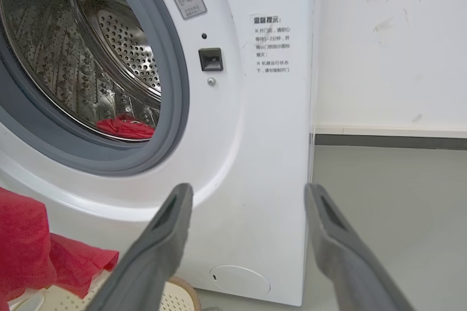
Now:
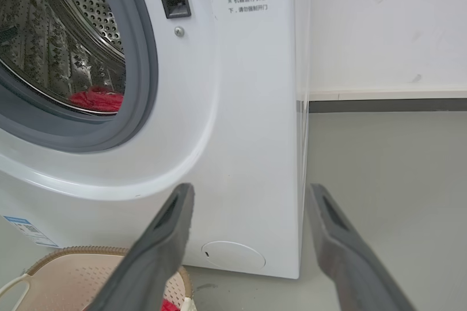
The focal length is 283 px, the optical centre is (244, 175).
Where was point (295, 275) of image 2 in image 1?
[298, 302]
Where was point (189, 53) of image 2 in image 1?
[218, 99]
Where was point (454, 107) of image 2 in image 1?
[452, 146]
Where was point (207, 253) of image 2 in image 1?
[214, 276]
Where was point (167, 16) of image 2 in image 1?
[203, 69]
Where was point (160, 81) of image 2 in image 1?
[189, 119]
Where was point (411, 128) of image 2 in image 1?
[412, 164]
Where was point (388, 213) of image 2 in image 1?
[389, 245]
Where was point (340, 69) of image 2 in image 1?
[345, 106]
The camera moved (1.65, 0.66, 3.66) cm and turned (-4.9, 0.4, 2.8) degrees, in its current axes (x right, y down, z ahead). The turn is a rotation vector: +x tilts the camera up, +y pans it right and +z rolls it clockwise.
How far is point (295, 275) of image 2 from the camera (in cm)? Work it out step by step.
In image 1: (298, 302)
Lens distortion: small
Without the rotation = (298, 302) rotated by (4.9, -0.4, -2.8) degrees = (300, 271)
Shift in x = 300 − 295 = 5 px, too small to triangulate
Estimated depth ≈ 50.7 cm
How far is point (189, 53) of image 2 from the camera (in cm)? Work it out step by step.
In image 1: (218, 99)
Lens distortion: small
Without the rotation = (218, 99) rotated by (4.9, -0.4, -2.8) degrees = (211, 74)
Shift in x = 211 − 189 = 22 px
Pixels from centre = 211 − 244 = -33 px
Depth = (focal length × move right − pixels from centre × move ahead) / shift = (283 × 1.65 − (-33) × 3.66) / 22 = (466.95 − (-120.78)) / 22 = 587.73 / 22 = 26.7 cm
